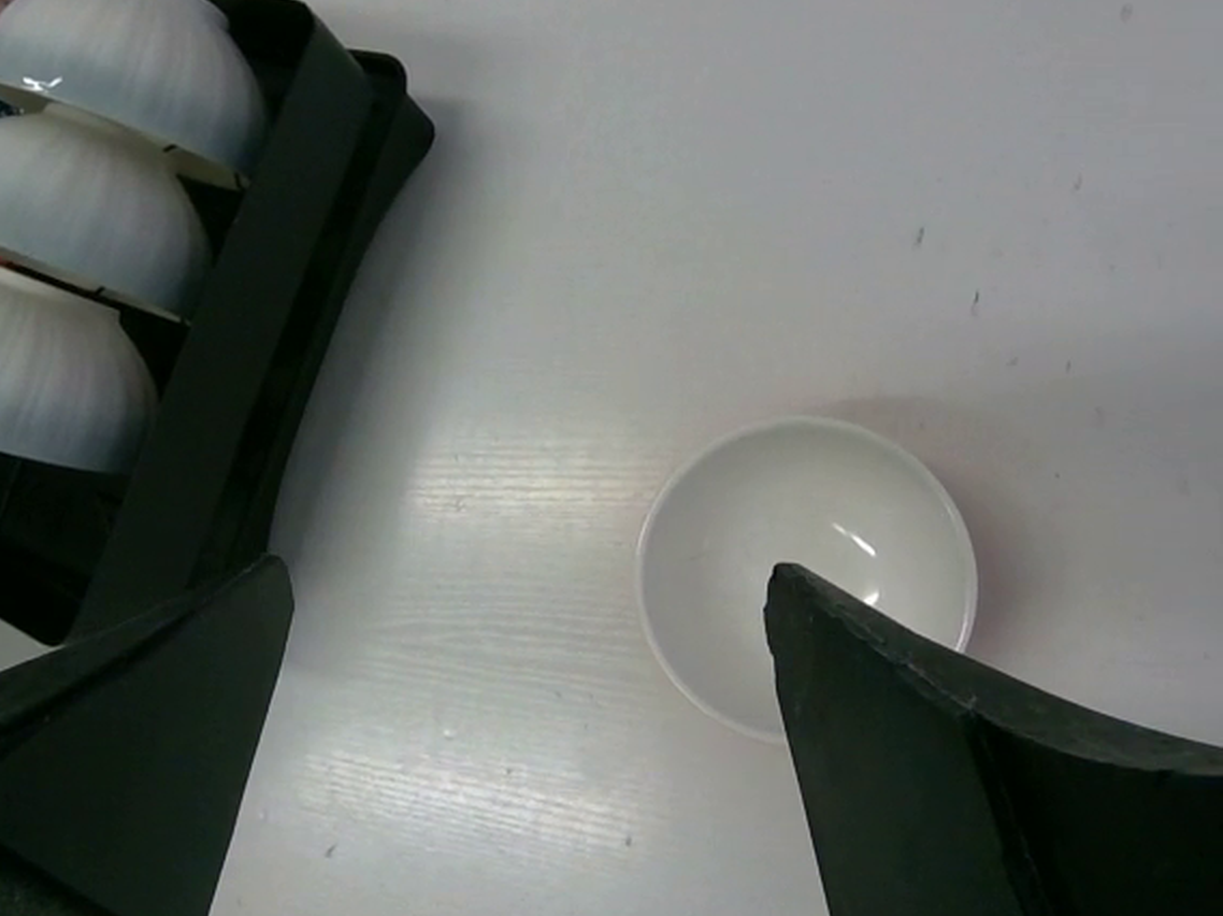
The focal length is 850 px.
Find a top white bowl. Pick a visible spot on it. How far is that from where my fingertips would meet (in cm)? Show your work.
Where the fingertips would meet: pixel (521, 580), depth ≈ 14.9 cm
Top white bowl: pixel (819, 495), depth ≈ 34.5 cm
Ahead = object depth − fingertip depth = 34.5 − 14.9 = 19.6 cm
Right of the fingertips ≈ 11.5 cm
Down from the fingertips ≈ -1.0 cm
Distance = √(ahead² + right² + down²) = √(19.6² + 11.5² + (-1.0)²) = 22.7 cm
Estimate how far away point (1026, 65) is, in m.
0.35
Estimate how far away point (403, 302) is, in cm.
43.0
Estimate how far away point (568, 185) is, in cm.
40.9
